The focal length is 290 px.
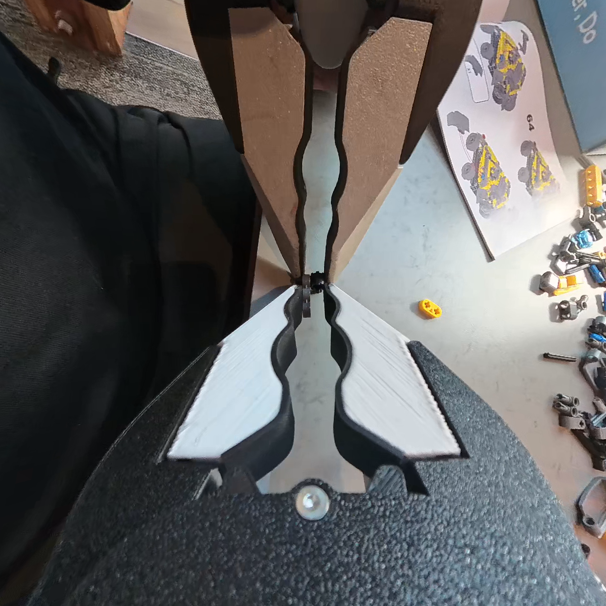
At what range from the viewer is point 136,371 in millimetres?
178

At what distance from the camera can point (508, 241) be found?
8.50 inches

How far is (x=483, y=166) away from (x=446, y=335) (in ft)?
0.447

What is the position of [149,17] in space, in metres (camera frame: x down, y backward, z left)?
(-0.811, -0.899, 0.435)

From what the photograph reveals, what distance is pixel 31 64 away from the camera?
0.179 metres

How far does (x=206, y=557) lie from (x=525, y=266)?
0.264 metres

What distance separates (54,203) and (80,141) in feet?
0.215

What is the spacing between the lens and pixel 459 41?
9.6 centimetres

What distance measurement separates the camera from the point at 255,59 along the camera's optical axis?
10.4 centimetres

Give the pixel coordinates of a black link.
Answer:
(306, 301)

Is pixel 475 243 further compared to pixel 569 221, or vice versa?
pixel 569 221

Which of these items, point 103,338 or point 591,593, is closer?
point 591,593

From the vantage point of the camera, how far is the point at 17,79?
0.130 meters

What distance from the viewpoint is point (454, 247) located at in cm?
19.9

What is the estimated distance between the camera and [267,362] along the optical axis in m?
0.088

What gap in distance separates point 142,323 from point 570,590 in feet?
0.663

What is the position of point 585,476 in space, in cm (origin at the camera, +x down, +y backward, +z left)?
(12.9, -19.7, -20.9)

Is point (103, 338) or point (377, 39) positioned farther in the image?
point (103, 338)
